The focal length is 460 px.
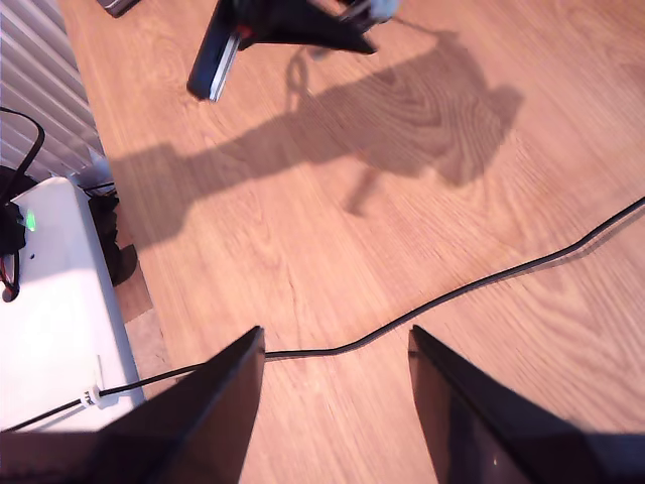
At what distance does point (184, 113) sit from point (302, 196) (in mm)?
168

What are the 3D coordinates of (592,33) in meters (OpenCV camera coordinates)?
(0.221, -0.175, 0.385)

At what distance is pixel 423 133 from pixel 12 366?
16.39 inches

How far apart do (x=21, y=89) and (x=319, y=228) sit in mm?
893

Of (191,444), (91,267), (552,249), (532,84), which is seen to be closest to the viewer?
(191,444)

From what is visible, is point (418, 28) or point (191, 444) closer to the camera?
point (191, 444)

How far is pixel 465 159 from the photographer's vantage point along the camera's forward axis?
374 mm

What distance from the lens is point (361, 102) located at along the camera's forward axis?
1.373 ft

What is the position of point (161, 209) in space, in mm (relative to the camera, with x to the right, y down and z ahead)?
(-157, -31, 434)

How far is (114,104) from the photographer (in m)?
0.50

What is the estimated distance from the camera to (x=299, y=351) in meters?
0.35

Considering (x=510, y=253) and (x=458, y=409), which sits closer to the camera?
(x=458, y=409)

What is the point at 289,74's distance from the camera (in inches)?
17.79

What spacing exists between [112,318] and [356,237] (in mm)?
230

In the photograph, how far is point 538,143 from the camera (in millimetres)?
362

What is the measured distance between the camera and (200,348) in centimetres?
37.4

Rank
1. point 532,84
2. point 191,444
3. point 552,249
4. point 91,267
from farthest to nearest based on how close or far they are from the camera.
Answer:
point 91,267 > point 532,84 > point 552,249 > point 191,444

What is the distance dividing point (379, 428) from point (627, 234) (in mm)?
220

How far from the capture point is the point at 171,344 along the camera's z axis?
15.04 inches

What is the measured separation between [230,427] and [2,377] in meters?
0.42

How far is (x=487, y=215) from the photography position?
35.2 centimetres

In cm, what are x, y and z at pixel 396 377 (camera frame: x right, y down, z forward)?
(4.9, 9.7, 32.8)
